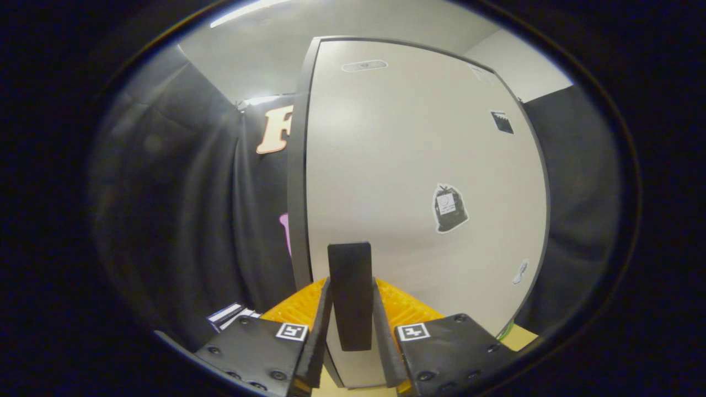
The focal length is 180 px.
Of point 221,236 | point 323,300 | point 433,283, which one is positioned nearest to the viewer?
point 323,300

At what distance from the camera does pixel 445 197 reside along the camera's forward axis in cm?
15.2

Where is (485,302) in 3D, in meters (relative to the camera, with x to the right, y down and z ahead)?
(0.156, 0.136, 0.148)

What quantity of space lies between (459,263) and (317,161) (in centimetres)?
17.5

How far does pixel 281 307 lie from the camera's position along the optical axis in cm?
8.6

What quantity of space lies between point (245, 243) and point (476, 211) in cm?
79.1

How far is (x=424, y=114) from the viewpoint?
15.6 cm

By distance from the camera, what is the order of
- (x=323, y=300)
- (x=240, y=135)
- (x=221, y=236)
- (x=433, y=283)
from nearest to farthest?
(x=323, y=300)
(x=433, y=283)
(x=221, y=236)
(x=240, y=135)

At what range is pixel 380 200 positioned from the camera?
152mm

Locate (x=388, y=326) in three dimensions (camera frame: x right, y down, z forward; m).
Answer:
(0.015, 0.070, 0.071)

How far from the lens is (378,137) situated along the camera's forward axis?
0.154m

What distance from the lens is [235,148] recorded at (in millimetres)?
711

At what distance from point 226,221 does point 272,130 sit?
1.675 feet

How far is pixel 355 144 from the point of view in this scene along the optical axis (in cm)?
15.4

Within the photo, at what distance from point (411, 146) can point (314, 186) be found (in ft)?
0.320

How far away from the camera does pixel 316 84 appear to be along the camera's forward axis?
15.6cm

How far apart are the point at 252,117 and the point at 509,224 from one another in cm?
108.1

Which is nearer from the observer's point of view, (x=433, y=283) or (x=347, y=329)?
(x=347, y=329)

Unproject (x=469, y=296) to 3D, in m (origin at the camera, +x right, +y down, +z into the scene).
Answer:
(0.124, 0.117, 0.148)

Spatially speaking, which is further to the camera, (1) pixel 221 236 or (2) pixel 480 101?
(1) pixel 221 236

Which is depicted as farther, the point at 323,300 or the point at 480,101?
the point at 480,101

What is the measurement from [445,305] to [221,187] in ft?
2.901

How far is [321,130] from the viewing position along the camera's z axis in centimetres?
15.4
